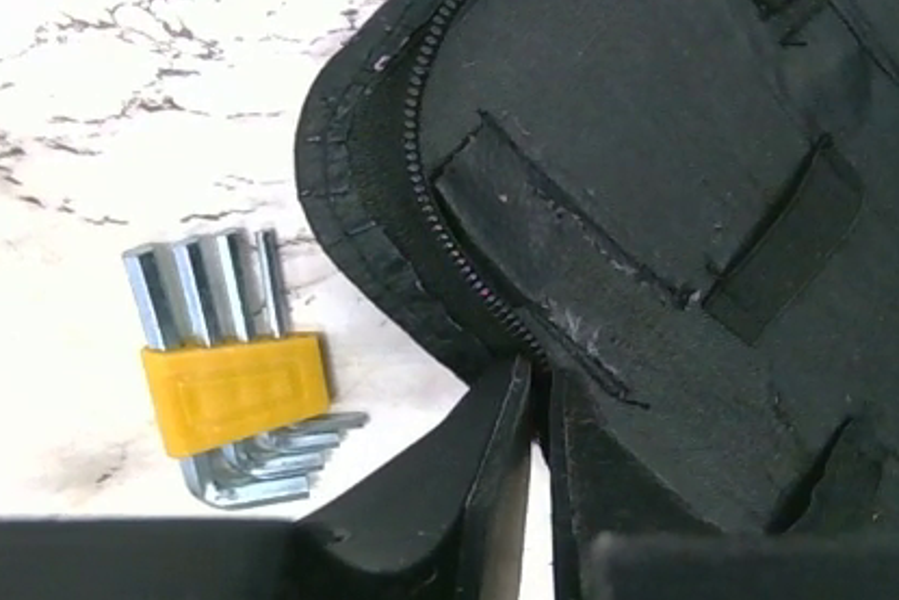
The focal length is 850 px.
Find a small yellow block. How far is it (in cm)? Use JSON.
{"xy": [215, 395], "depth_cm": 16.8}
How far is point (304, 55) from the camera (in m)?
0.160
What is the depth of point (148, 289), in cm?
16.0
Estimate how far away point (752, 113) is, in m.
0.172
